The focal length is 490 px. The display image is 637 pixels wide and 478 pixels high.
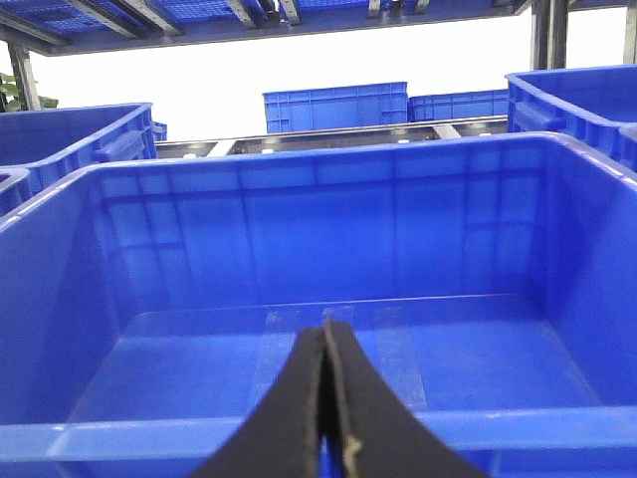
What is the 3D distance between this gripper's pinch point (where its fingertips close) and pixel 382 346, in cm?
33.1

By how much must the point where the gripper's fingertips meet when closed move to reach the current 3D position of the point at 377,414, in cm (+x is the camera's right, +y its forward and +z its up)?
(0.7, -4.0, 0.3)

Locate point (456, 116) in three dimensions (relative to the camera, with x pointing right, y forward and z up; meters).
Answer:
(0.515, 1.799, 0.408)

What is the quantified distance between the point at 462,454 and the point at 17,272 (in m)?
0.316

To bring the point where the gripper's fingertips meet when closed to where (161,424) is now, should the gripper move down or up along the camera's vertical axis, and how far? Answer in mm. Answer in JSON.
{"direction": "down", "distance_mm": 35}

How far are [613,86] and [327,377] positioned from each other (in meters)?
0.767

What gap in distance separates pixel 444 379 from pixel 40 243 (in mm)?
328

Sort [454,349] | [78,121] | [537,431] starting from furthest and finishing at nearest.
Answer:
[78,121], [454,349], [537,431]

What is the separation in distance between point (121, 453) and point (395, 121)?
4.673 feet

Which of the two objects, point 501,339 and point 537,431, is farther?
point 501,339

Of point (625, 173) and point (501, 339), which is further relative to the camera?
point (501, 339)

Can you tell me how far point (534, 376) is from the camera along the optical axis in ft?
1.273

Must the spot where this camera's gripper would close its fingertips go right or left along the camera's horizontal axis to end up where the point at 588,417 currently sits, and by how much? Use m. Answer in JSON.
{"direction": "right", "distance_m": 0.083}

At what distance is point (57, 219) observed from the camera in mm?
392

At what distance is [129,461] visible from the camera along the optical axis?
0.514 ft

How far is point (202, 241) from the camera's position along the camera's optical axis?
0.472 meters

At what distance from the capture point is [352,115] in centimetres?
148.6

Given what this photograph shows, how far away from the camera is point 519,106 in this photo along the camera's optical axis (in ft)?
2.165

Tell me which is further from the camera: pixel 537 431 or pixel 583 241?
pixel 583 241

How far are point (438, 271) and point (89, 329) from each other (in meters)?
0.322

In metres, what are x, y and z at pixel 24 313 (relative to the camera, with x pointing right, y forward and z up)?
(-0.203, 0.345, -0.060)

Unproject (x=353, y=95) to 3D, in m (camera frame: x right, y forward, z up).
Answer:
(0.116, 1.480, 0.400)

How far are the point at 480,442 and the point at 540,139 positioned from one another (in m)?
0.338

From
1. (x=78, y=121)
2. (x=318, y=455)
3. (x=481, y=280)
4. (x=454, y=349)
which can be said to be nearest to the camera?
(x=318, y=455)

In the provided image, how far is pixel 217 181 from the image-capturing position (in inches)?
17.60

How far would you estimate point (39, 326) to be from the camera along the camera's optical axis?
36.0 cm

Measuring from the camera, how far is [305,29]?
6.554 ft
